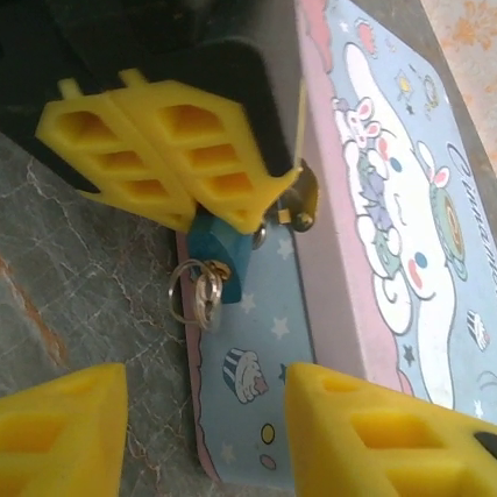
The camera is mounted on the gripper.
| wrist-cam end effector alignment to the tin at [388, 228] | 6.0 cm right, then 0.2 cm up |
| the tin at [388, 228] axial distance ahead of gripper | 6.5 cm |
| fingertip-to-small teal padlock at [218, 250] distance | 3.5 cm |
